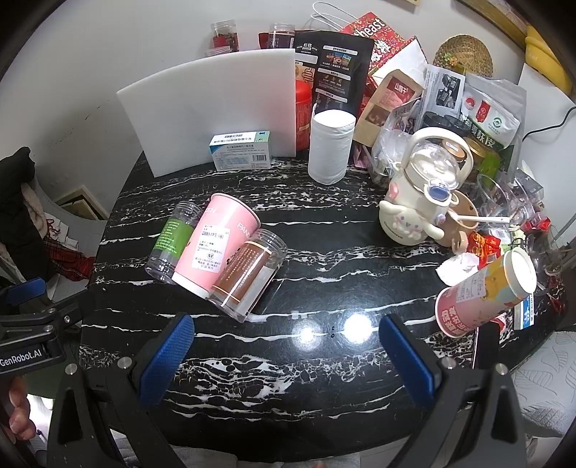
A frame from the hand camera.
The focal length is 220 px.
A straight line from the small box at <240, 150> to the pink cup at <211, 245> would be 23.1cm long.
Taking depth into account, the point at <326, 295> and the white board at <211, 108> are 39.5cm apart.
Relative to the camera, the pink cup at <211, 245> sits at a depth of 27.9cm.
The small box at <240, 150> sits 41.9cm from the camera.
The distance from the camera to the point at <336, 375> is 24.4cm.
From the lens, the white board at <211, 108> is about 36.6cm away.
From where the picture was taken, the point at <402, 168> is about 27.6cm away.
